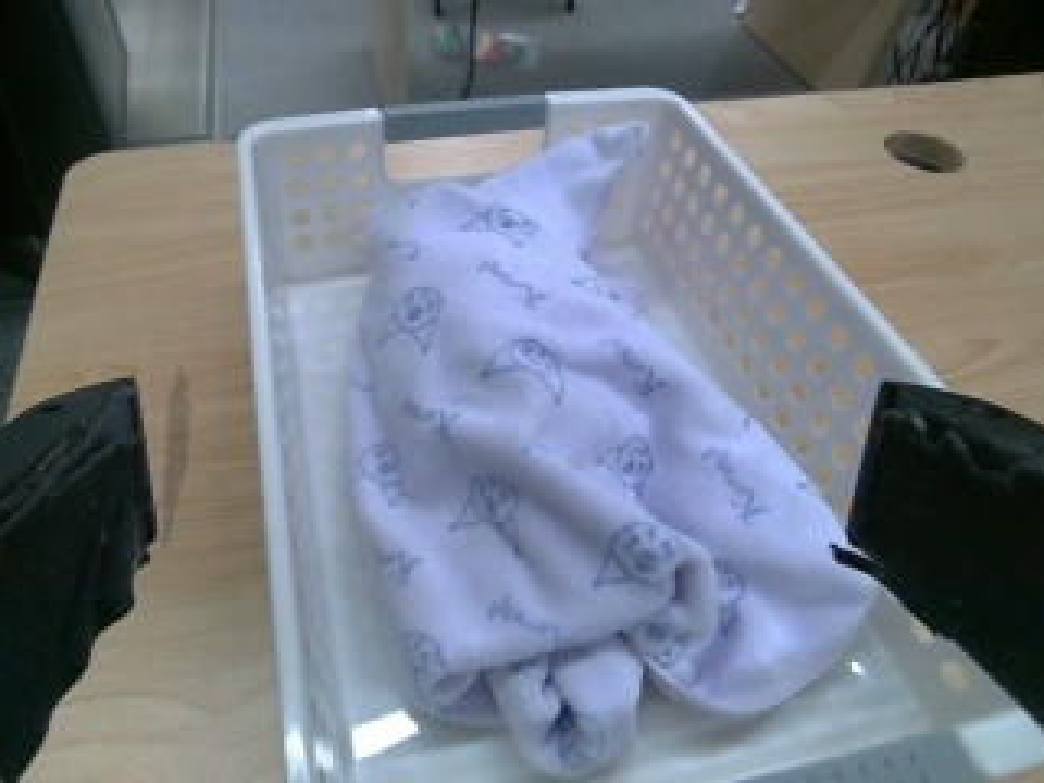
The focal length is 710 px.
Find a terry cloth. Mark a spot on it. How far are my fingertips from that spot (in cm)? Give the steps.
Where the fingertips would meet: pixel (491, 432), depth ≈ 11.2 cm
Terry cloth: pixel (601, 530), depth ≈ 20.6 cm
Ahead = object depth − fingertip depth = 20.6 − 11.2 = 9.4 cm
Right of the fingertips ≈ 4.1 cm
Down from the fingertips ≈ 3.4 cm
Distance = √(ahead² + right² + down²) = √(9.4² + 4.1² + 3.4²) = 10.8 cm
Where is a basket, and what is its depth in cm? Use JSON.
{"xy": [755, 305], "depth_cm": 29.5}
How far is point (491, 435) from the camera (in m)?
0.22
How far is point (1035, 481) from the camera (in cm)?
6.5
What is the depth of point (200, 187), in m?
0.42
